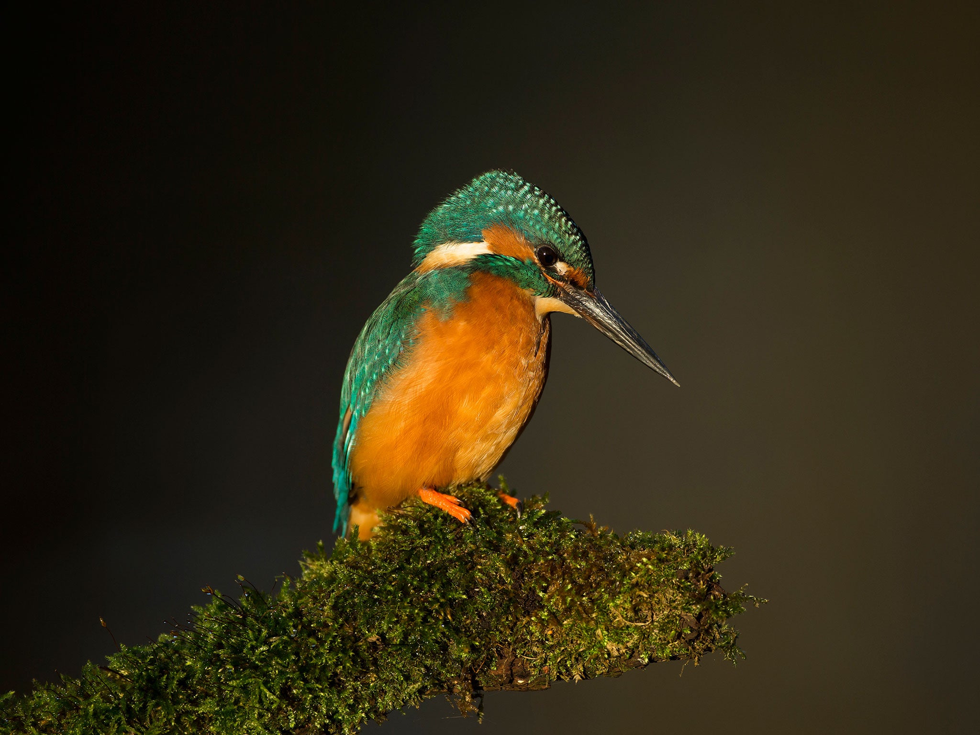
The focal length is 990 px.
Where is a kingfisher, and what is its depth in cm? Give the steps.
Pixel: (462, 350)
Endpoints: (345, 532), (554, 200)
Size in pixels = sqrt((554 - 345)^2 + (532 - 200)^2) = 392 px
True size ≈ 10.6 cm
Depth = focal length * true size / size in pixels = 990 * 10.6 / 392 = 26.8 cm
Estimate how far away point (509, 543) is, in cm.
23.7
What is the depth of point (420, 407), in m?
0.26
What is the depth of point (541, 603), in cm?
22.6
